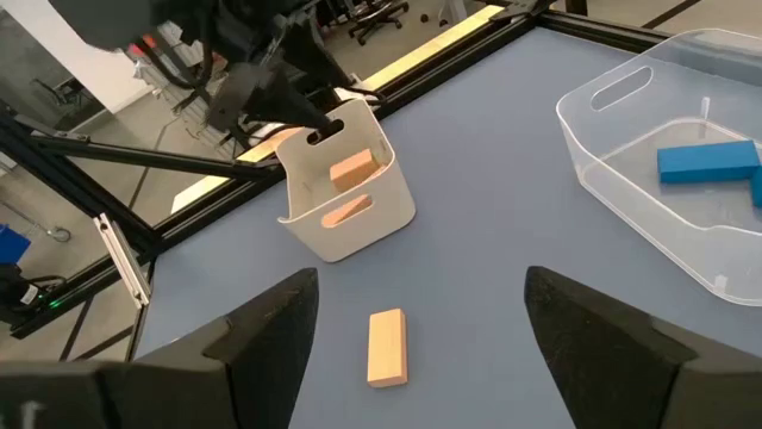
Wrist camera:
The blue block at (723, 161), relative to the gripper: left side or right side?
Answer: right
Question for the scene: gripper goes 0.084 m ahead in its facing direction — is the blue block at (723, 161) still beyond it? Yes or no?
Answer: yes
